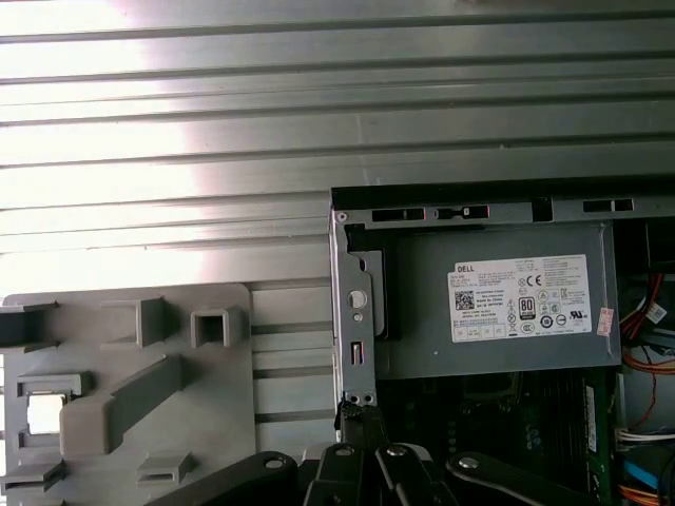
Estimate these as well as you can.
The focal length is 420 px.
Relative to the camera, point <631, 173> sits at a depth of 39 centimetres.
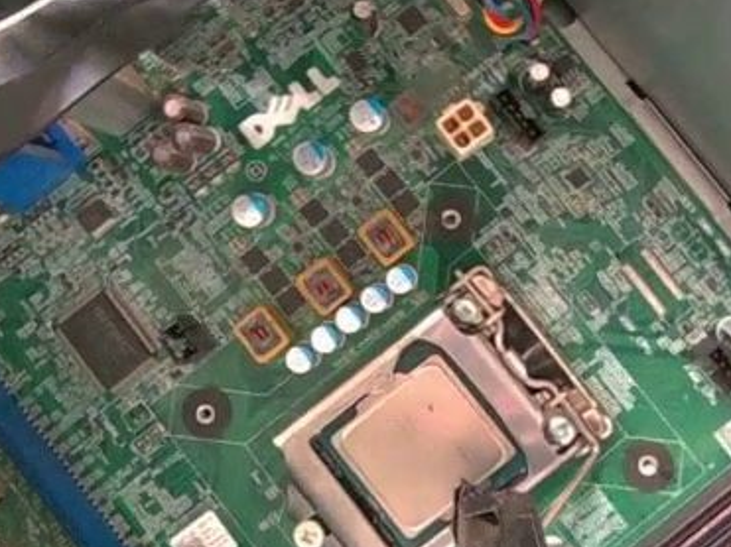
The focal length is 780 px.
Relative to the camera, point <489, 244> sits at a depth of 18 centimetres.
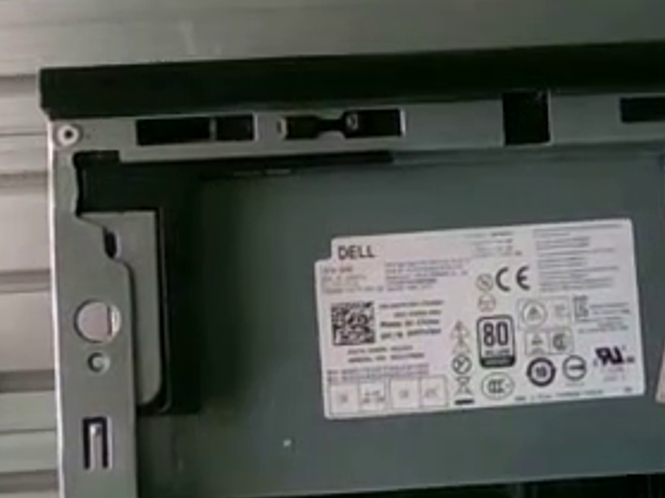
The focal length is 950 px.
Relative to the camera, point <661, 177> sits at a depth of 24 centimetres.
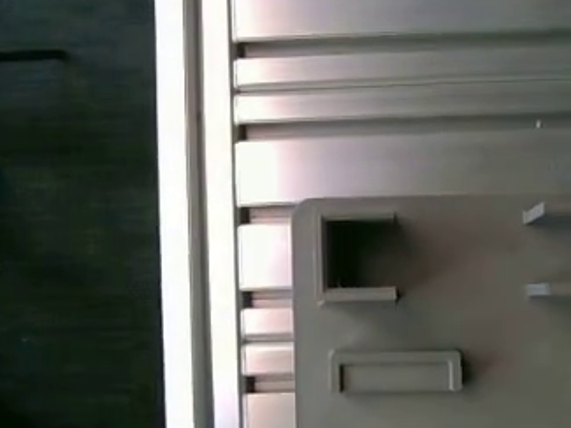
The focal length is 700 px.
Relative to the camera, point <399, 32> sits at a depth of 33 centimetres.
